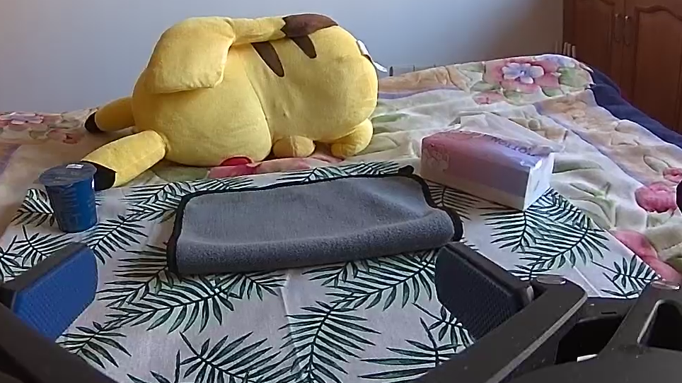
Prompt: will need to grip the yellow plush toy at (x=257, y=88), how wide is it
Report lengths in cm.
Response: The yellow plush toy at (x=257, y=88): about 22 centimetres.

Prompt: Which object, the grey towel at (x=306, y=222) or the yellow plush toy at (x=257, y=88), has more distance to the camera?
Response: Probably the yellow plush toy.

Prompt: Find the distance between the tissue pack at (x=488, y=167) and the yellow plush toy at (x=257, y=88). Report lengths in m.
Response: Looks like 0.36 metres.

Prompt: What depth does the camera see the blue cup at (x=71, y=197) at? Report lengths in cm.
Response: Looks like 56 centimetres.

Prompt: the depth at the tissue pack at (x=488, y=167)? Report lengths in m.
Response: Its depth is about 0.58 metres.

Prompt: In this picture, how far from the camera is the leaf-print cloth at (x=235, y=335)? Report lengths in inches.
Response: Estimated at 16 inches.

